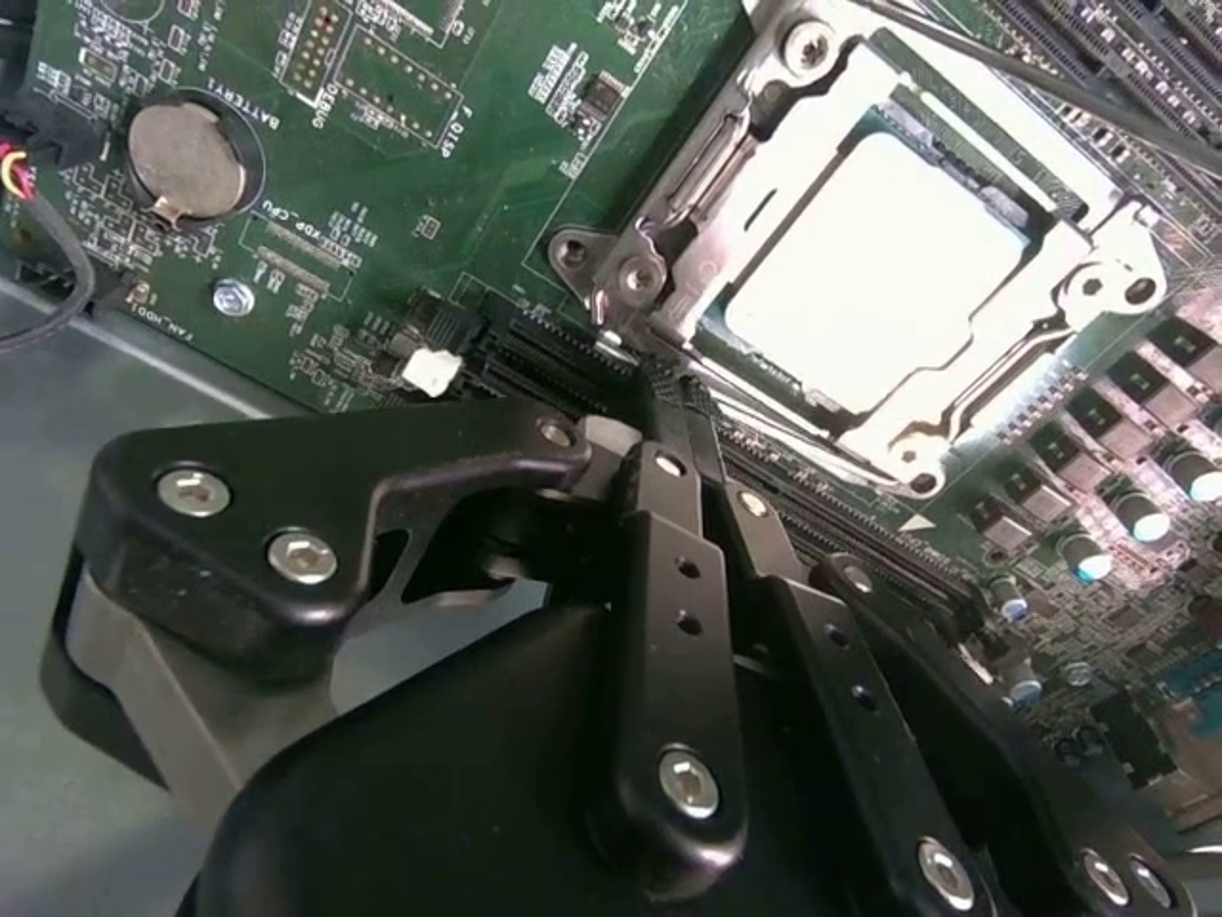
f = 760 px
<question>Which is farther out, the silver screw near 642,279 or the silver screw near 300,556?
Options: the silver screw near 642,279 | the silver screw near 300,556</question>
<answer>the silver screw near 642,279</answer>
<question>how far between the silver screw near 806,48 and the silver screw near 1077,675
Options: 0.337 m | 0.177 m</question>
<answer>0.177 m</answer>
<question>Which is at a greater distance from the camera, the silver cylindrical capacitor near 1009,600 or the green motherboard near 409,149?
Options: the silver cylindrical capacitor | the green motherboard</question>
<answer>the silver cylindrical capacitor</answer>
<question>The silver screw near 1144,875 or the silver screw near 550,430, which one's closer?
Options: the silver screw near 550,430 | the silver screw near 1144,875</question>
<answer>the silver screw near 1144,875</answer>
